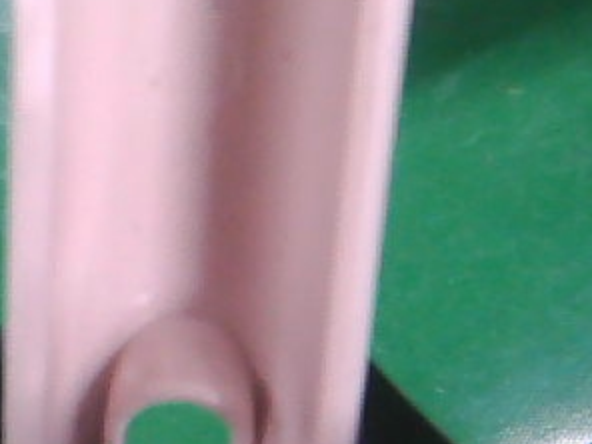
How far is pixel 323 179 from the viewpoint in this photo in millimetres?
105

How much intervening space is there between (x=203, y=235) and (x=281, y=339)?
0.021 metres

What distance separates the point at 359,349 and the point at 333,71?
3.1 centimetres

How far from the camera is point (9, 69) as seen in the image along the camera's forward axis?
6.80 inches

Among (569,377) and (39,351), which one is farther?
(569,377)

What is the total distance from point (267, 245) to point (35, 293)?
0.093 feet

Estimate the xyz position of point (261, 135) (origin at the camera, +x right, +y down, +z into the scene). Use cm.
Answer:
(-0.4, -1.0, 11.8)

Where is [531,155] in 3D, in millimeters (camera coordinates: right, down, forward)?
(41, -12, 181)

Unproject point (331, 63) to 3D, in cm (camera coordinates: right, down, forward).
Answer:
(0.4, -1.7, 10.7)

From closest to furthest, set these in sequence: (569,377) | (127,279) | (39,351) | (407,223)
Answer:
(39,351), (127,279), (407,223), (569,377)

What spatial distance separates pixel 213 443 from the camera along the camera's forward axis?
0.218 metres

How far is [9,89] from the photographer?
6.90 inches

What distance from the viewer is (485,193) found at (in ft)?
0.611

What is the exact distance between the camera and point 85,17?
0.108 metres

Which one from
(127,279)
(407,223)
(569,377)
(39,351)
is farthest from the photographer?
(569,377)

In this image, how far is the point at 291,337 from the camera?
102 mm

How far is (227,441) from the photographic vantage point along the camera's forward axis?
218 mm

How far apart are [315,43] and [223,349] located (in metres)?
0.035

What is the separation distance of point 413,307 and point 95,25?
11.1cm

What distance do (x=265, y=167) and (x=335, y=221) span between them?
0.063ft

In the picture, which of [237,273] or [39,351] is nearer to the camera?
[39,351]

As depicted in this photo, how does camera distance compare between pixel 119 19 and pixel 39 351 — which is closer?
pixel 39 351

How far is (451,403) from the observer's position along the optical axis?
0.220 metres
